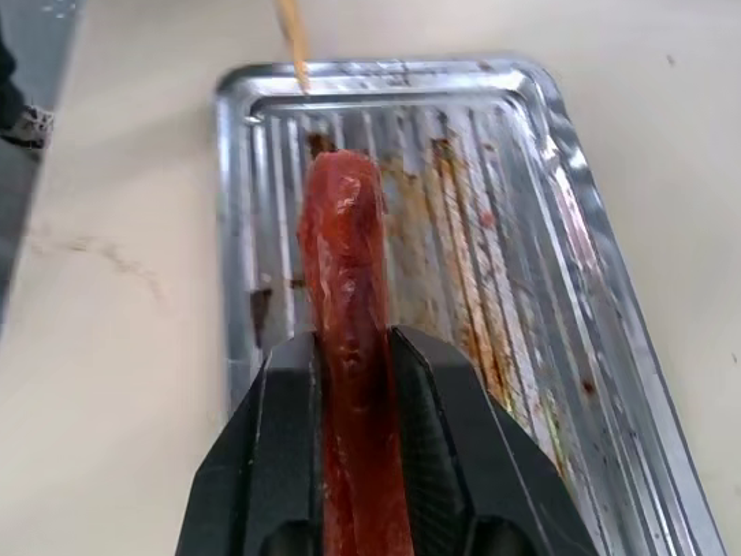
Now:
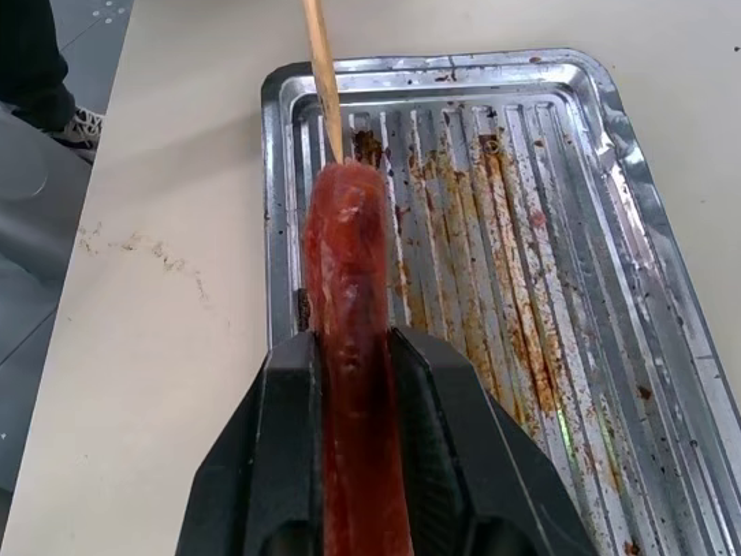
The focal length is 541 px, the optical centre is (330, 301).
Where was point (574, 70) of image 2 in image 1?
[522, 77]
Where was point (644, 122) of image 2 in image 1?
[585, 128]
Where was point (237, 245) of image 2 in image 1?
[191, 246]
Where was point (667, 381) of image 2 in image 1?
[609, 376]
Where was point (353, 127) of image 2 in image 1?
[308, 130]
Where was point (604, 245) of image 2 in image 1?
[551, 246]
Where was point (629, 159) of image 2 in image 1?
[573, 163]
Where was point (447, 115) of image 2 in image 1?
[401, 119]
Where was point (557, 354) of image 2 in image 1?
[506, 351]
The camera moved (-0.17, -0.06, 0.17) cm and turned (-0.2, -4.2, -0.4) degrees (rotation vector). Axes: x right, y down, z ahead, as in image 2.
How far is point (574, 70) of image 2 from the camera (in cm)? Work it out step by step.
Same point in image 1: (522, 77)
Lens distortion: small
Corrected for the turn = (522, 77) rotated by (0.2, 4.2, 0.4) degrees = (570, 70)
Shift in x = 570 - 574 = -4 px, too small to triangulate
Depth ≈ 22.3 cm
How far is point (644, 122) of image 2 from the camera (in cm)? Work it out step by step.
Same point in image 1: (585, 128)
Lens distortion: small
Corrected for the turn = (585, 128) rotated by (0.2, 4.2, 0.4) degrees = (637, 121)
Shift in x = 637 - 644 = -7 px, too small to triangulate
Depth ≈ 22.4 cm
